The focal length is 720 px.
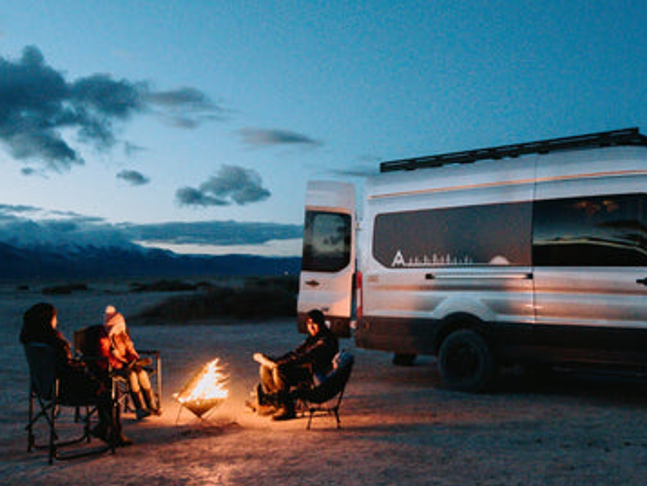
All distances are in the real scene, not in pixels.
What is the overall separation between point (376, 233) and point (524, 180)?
2.42 m

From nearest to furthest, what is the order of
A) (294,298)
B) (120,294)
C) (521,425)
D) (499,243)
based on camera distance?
(521,425) < (499,243) < (294,298) < (120,294)

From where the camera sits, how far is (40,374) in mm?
6385

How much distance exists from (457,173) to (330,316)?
9.49 ft

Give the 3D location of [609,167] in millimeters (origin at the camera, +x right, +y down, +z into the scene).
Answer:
(3351, -874, 8333)

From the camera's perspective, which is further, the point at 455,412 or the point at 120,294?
the point at 120,294

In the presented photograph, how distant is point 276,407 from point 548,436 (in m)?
2.92

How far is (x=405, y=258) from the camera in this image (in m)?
10.3

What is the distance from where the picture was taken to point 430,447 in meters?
6.57

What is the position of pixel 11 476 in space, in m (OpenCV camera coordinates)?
(-2.50, 1.88, 5.93)

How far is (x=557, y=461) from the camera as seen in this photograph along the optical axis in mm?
5947

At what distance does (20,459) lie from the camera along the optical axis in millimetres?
6451

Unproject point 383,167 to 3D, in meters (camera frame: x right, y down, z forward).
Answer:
(0.93, -1.14, 11.08)

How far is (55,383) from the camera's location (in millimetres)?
6317

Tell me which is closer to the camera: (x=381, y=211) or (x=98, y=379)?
(x=98, y=379)

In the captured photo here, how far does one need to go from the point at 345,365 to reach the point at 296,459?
1.38 metres

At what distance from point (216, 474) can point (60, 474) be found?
1.29m

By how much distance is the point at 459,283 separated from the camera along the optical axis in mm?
9619

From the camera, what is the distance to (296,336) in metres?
18.2

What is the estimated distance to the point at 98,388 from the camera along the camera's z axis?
664 centimetres

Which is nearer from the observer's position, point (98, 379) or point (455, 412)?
point (98, 379)

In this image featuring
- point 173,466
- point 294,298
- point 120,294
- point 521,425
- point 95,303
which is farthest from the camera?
point 120,294

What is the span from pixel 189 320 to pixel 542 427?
2002 cm
